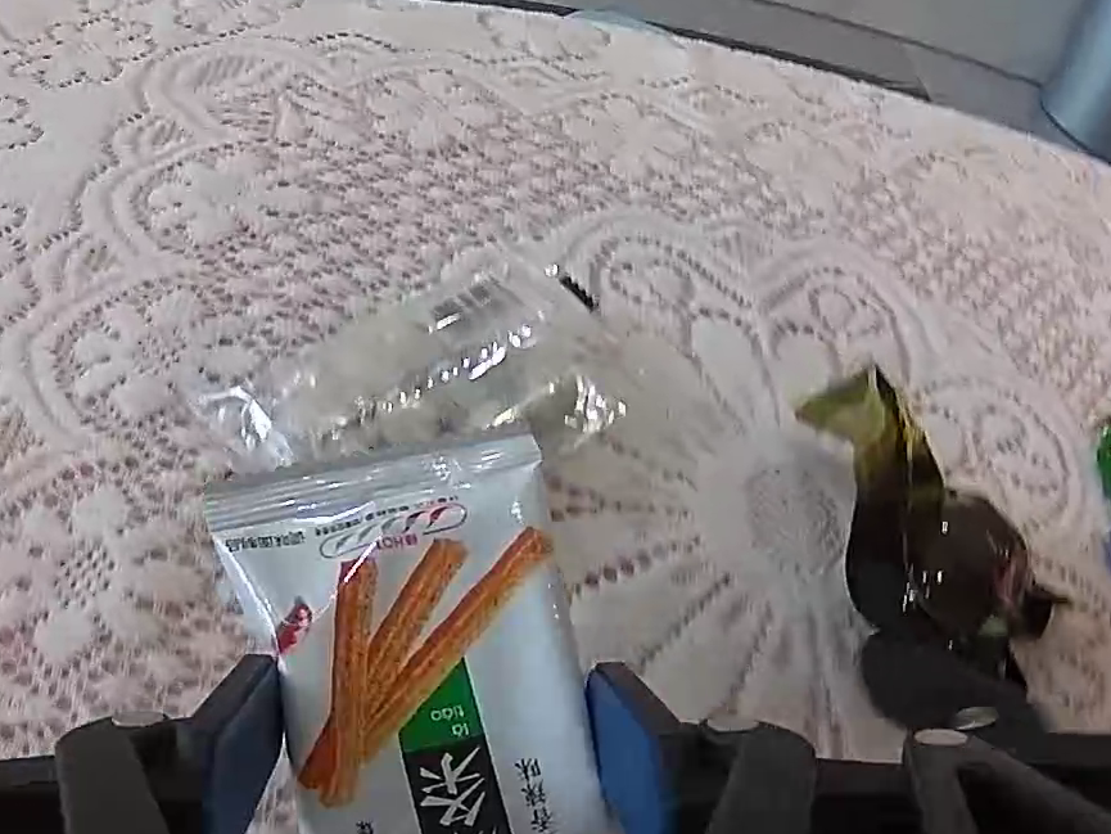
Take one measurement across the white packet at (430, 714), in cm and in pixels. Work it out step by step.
Actual size ≈ 4.5 cm
Edge pixels: (290, 751), (581, 675)
Size in the image = sqrt((581 - 290)^2 + (751 - 675)^2) = 301 px
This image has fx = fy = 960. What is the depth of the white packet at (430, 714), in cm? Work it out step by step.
Depth = focal length * actual size / size in the image = 960 * 4.5 / 301 = 14.4 cm
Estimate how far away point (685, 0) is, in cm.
139.3
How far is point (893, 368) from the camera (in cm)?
28.0
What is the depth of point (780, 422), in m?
0.259
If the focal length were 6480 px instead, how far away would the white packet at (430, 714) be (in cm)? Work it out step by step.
Depth = focal length * actual size / size in the image = 6480 * 4.5 / 301 = 96.9 cm
